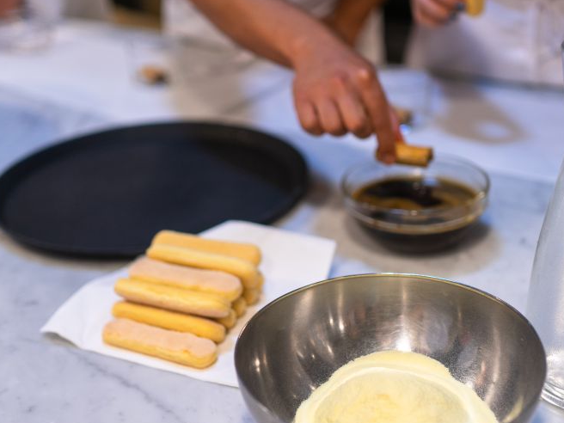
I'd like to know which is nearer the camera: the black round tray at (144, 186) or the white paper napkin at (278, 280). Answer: Closer: the white paper napkin
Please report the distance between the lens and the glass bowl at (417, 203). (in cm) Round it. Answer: Roughly 108 centimetres from the viewpoint.
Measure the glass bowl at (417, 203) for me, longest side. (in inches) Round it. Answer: Estimated 5 inches.
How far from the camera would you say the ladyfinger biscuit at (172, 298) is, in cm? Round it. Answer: Close to 94 centimetres.
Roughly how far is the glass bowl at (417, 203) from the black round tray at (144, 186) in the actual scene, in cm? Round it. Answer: About 31 centimetres, straight-line.
